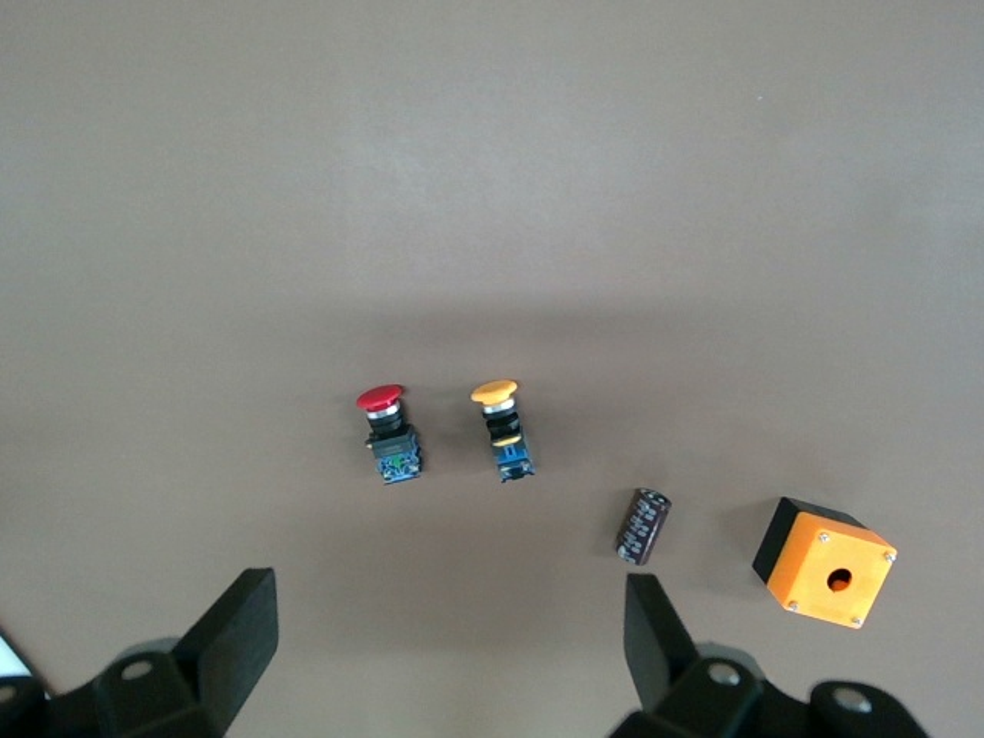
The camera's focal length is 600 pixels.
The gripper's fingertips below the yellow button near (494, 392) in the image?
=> Yes.
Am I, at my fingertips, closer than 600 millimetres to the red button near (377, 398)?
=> Yes.
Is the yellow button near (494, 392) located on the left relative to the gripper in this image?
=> No.
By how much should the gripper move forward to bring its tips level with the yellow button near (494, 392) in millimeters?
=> Only counting the approach direction, the yellow button near (494, 392) is forward of the fingertip plane by 322 millimetres.
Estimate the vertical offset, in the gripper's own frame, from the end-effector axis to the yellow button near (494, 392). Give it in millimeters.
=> To line the gripper up with the yellow button near (494, 392) in its own frame, it must move 5 millimetres up.
